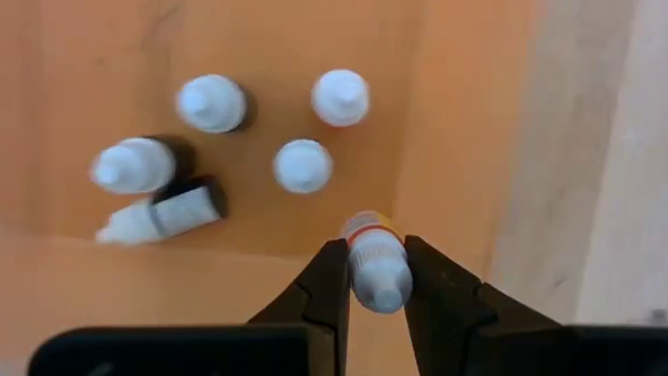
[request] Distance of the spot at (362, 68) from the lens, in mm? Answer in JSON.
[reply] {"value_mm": 143}
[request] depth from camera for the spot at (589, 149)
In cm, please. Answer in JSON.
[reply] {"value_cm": 15.3}
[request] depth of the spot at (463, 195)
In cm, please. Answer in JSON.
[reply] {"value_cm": 15.3}
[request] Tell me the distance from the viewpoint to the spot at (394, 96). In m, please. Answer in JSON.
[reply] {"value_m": 0.145}
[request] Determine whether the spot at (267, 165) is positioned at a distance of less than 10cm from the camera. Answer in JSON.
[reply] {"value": false}
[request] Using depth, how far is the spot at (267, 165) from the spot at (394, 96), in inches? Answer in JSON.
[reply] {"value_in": 2.3}
